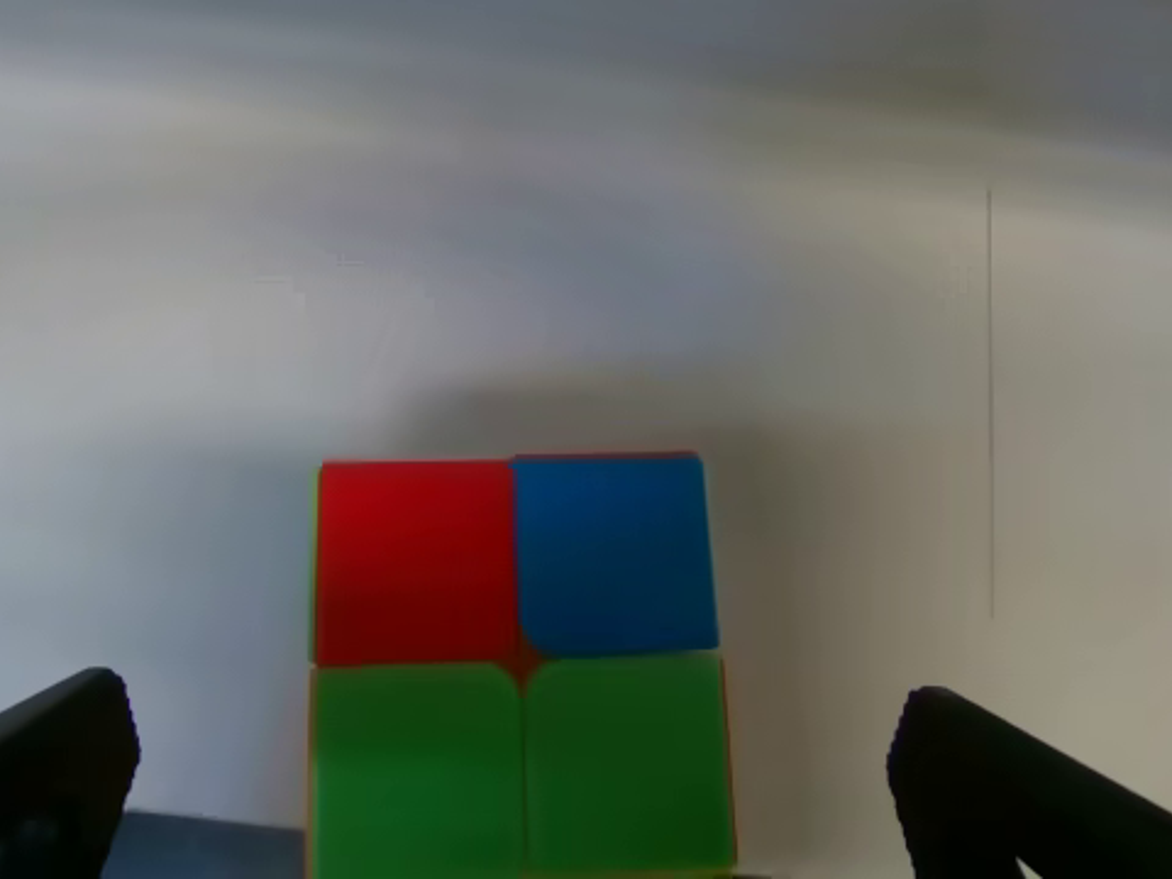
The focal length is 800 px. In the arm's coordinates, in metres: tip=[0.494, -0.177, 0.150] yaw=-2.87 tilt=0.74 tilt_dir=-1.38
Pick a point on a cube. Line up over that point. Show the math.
Cube: at (518, 660)
Going straight down, the gripper lands at: (515, 692)
Error right in the image ≈ 0.000 m
Error up in the image ≈ 0.004 m
Image right, in the arm's axes = (cos(yaw), sin(yaw)) = (cos(-2.87), sin(-2.87)) = (-0.963, -0.268)
Image up, in the arm's axes = (-sin(yaw), cos(yaw)) = (0.268, -0.963)
Move = error right · image right + error up · image up = 0.000 · (-0.963, -0.268) + 0.004 · (0.268, -0.963) = (0.001, -0.004) m
Target = tip + move = (0.494, -0.177) + (0.001, -0.004) = (0.495, -0.181) m
Length of the move = √(0.001² + (-0.004)²) = 0.004 m
Lined up before moving (within 0.02 m)? 0.004 < 0.02, so yes
